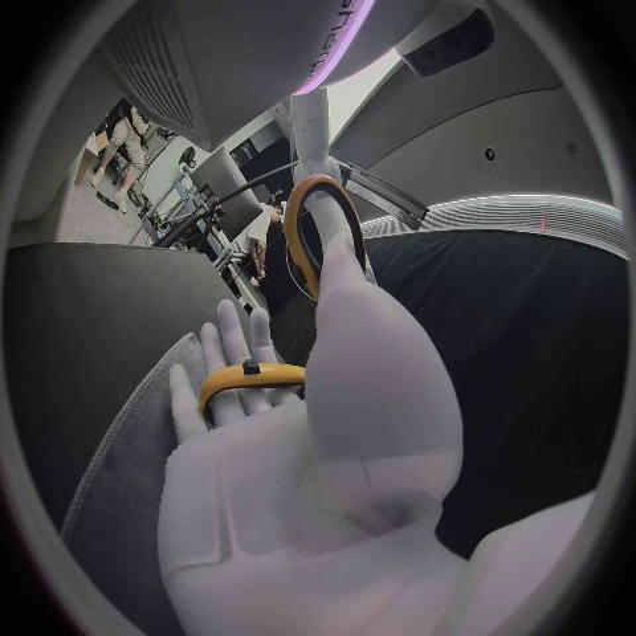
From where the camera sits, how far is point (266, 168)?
7.739 feet

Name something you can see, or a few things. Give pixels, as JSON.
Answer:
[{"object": "scissors", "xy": [306, 239]}]

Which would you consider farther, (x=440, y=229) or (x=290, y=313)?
(x=290, y=313)

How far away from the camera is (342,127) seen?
1.36 meters

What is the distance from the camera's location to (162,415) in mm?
114

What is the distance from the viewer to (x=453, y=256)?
1.18 m

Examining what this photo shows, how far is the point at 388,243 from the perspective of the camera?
6.793ft

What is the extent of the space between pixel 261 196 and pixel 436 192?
1788mm

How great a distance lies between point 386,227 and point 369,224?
0.30 m

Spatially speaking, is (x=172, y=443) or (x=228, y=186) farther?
(x=228, y=186)

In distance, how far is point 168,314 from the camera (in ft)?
0.68

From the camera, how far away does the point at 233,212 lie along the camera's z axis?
3.793 ft

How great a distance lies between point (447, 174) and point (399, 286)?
2.918ft

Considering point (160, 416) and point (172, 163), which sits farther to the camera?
point (172, 163)

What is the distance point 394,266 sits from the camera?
1.69 meters

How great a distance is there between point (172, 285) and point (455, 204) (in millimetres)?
1851

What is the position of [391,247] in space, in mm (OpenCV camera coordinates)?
(933, -673, 1962)

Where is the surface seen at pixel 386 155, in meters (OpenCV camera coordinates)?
(0.679, -1.214, 1.333)
